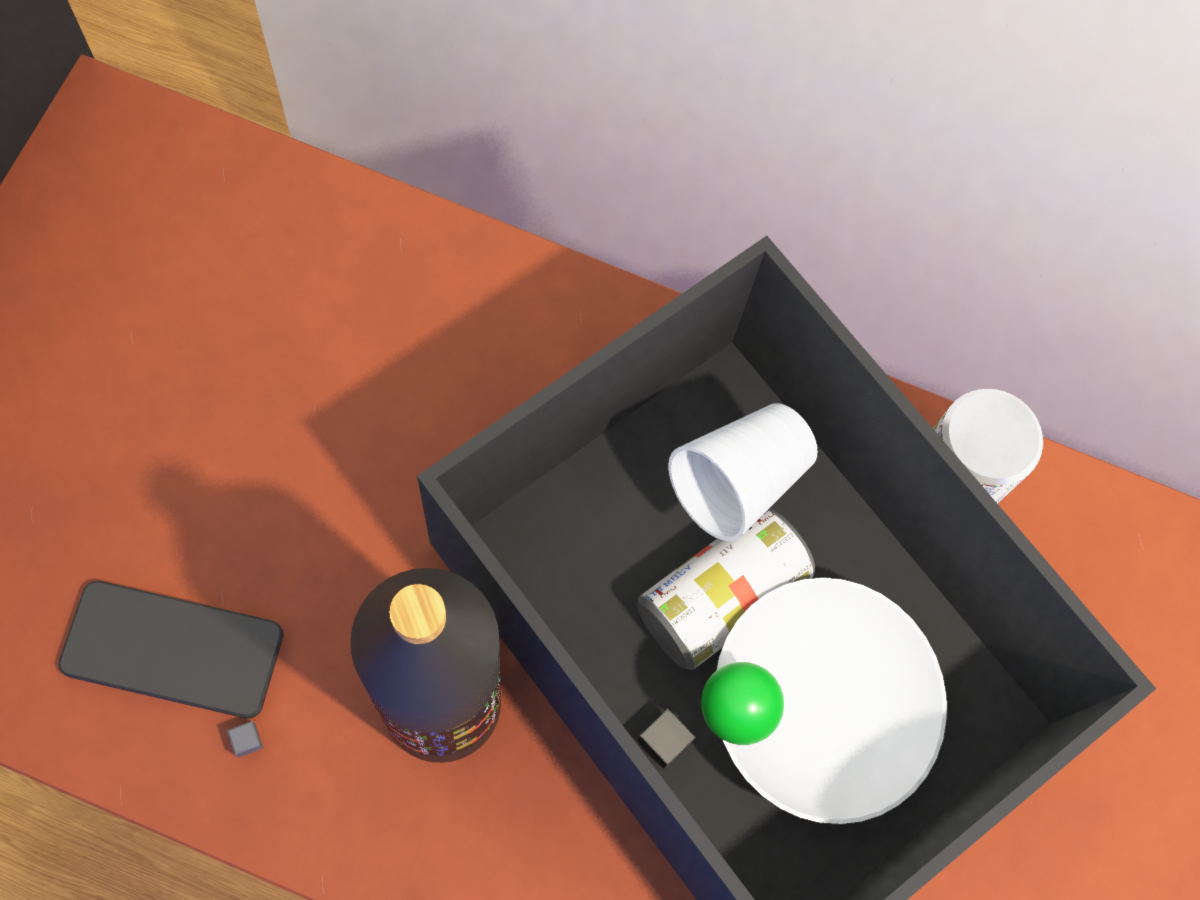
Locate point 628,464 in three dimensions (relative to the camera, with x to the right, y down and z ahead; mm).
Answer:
(22, 11, 1187)

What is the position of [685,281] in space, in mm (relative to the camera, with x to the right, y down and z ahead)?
(103, -203, 1830)

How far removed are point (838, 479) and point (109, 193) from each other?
24.92 inches

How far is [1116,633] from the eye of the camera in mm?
1169

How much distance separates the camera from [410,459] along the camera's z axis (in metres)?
1.181

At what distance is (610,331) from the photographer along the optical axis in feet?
4.019

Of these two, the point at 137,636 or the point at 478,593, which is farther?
the point at 137,636

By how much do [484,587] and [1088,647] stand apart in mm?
408

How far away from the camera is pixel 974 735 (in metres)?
1.135

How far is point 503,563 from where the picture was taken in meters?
1.156

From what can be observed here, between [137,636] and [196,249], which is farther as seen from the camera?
[196,249]

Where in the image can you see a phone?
(171, 649)

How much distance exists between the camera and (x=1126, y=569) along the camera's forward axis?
3.890ft

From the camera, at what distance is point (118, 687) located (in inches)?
43.55

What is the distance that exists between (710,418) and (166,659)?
452 mm

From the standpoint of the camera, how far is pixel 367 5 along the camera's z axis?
1.548 meters

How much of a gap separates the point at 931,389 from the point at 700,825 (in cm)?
87.1

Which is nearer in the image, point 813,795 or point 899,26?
point 813,795

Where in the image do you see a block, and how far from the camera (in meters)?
[245,739], 1.088 meters
